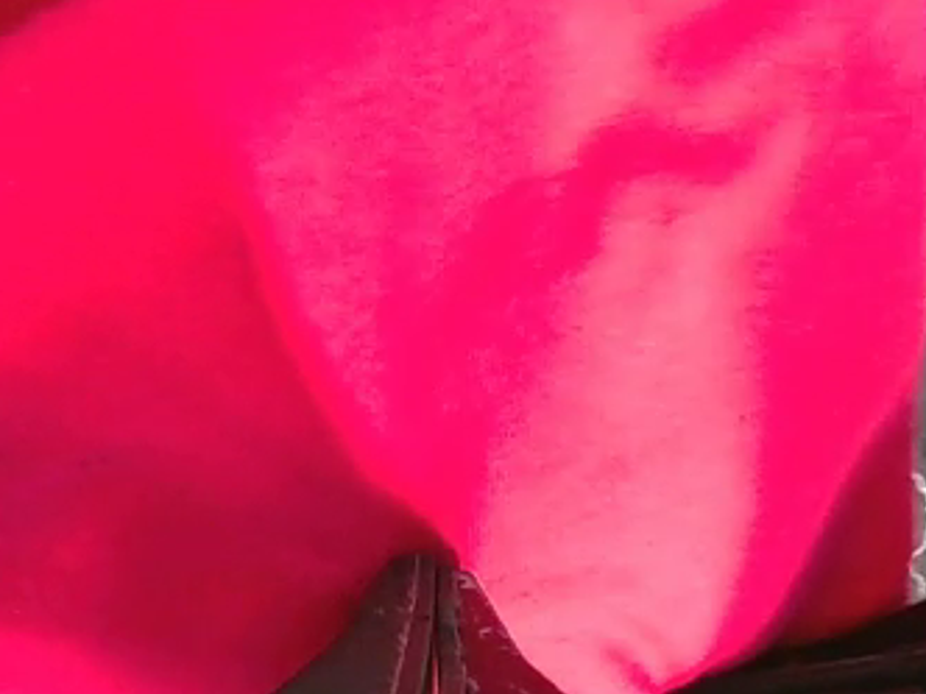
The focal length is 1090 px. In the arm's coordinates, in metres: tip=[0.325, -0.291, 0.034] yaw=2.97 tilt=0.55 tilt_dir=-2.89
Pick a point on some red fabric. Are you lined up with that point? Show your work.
Red fabric: pixel (249, 213)
Where the gripper would land: (433, 588)
Gap right in the image ≈ -0.019 m
Gap up in the image ≈ 0.058 m
Image right, in the arm's axes = (cos(yaw), sin(yaw)) = (cos(2.97), sin(2.97)) = (-0.985, 0.171)
Image up, in the arm's axes = (-sin(yaw), cos(yaw)) = (-0.171, -0.985)
Move = gap right * image right + gap up * image up = -0.019 * (-0.985, 0.171) + 0.058 * (-0.171, -0.985) = (0.009, -0.060) m
Goal = tip + move = (0.325, -0.291) + (0.009, -0.060) = (0.334, -0.351) m
Length of the move = sqrt(0.009^2 + (-0.060)^2) = 0.061 m
Lined up (within 0.02 m)? 0.061 >= 0.02, so no
